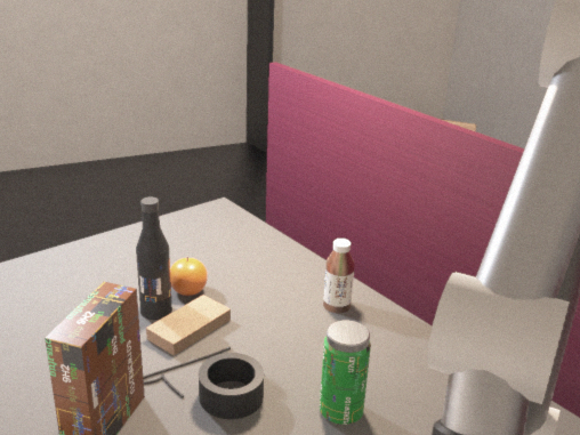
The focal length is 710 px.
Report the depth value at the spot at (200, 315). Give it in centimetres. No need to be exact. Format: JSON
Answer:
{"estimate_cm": 128}
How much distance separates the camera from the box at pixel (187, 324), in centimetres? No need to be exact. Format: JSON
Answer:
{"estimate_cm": 125}
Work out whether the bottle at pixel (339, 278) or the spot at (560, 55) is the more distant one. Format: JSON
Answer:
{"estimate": "bottle at pixel (339, 278)"}
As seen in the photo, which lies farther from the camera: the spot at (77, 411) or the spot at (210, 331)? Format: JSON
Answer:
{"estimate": "spot at (210, 331)"}
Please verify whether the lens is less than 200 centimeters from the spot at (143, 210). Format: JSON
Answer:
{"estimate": true}
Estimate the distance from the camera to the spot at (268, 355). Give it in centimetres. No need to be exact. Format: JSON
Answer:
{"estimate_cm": 122}
